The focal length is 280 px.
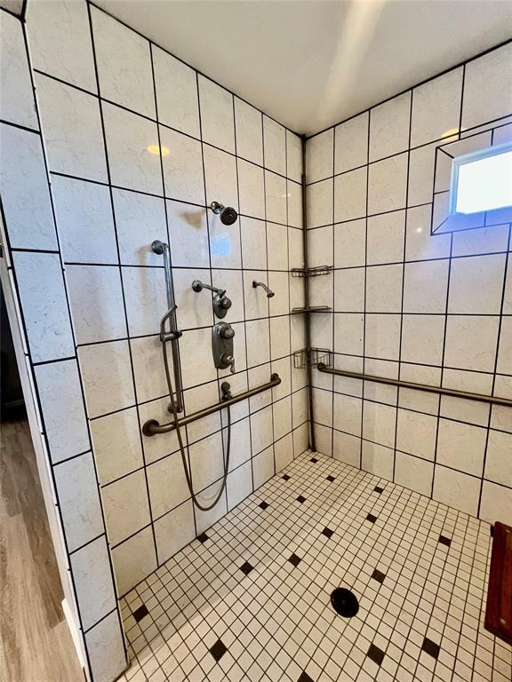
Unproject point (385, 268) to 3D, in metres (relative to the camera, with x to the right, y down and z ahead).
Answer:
(0.69, -0.39, 1.47)

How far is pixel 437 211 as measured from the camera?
1.28m

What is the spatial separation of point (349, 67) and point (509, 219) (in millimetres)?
908

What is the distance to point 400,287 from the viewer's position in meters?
1.44

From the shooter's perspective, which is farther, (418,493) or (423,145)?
(418,493)

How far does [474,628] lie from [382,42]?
210 centimetres

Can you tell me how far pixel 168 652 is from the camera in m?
0.92

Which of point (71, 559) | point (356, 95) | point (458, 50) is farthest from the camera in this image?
point (356, 95)

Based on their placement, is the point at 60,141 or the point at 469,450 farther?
the point at 469,450

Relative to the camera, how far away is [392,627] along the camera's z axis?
0.94 m

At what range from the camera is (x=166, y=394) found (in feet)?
3.76

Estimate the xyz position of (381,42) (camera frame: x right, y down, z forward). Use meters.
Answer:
(0.47, -1.12, 1.04)

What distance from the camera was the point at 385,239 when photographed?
145 cm

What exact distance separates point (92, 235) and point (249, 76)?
38.4 inches

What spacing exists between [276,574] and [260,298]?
4.13ft

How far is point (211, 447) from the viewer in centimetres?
136

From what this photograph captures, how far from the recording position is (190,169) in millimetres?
1146

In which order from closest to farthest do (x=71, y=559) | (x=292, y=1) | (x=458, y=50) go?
(x=71, y=559), (x=292, y=1), (x=458, y=50)

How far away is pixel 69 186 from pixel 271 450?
1.59 m

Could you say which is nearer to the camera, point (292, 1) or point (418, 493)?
point (292, 1)

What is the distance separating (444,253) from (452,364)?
528mm

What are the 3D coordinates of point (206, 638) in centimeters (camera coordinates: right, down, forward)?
(-17, 101, 94)

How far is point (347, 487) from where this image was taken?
1.63m
